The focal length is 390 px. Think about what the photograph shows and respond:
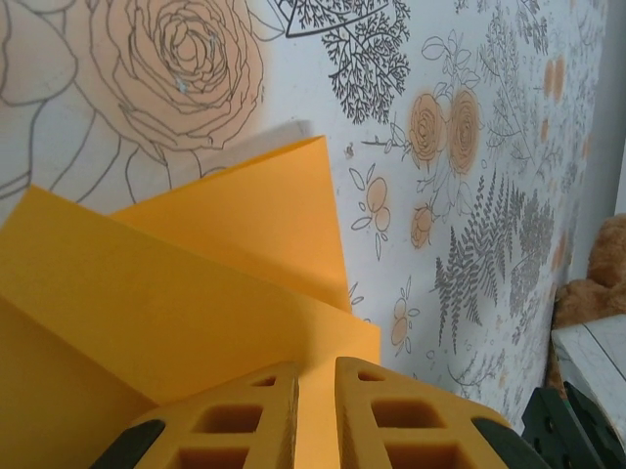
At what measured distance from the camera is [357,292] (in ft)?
0.429

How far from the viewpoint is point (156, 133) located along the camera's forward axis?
0.072 m

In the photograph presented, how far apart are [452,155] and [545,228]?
0.250 meters

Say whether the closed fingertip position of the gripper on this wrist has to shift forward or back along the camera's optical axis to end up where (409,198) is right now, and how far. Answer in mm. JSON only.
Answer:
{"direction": "forward", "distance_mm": 56}

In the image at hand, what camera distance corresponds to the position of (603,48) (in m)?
0.496

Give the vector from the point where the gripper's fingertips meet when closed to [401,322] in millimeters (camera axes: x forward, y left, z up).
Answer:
(66, -36, -2)

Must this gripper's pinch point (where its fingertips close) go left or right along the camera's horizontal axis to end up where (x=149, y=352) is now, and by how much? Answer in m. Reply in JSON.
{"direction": "left", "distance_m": 0.030}

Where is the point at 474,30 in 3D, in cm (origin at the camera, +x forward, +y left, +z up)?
(17.7, -7.7, 9.5)

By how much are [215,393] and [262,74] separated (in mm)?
69

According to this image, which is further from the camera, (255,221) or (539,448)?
(539,448)

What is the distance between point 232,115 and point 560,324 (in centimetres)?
50.9

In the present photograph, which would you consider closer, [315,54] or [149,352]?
[149,352]

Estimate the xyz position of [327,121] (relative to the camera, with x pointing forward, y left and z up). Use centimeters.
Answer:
(10.8, -0.5, 3.2)

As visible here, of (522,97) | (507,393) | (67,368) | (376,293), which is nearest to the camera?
(67,368)

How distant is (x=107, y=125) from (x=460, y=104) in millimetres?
158

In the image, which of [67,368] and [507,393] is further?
[507,393]

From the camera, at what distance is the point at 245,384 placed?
7.7 cm

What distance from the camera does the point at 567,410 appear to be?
15.9 cm

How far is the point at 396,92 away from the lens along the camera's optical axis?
0.436 feet

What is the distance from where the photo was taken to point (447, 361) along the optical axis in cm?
20.7

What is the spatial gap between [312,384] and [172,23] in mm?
87

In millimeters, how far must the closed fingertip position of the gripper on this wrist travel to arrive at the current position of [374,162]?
71

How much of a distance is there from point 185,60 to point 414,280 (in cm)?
12.5

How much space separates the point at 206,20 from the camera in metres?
0.076

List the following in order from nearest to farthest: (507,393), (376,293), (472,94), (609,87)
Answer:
(376,293), (472,94), (507,393), (609,87)

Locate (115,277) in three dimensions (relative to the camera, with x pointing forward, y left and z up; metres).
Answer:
(0.062, 0.031, -0.007)

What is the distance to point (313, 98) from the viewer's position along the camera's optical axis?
4.03 inches
